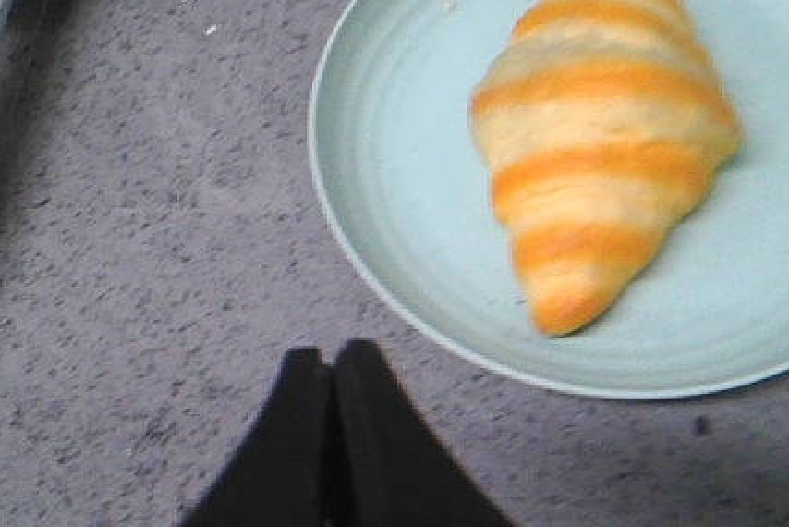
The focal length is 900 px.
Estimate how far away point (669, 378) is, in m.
0.263
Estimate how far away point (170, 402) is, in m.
0.299
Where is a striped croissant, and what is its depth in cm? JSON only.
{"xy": [605, 126], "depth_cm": 27.2}
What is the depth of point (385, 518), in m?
0.075
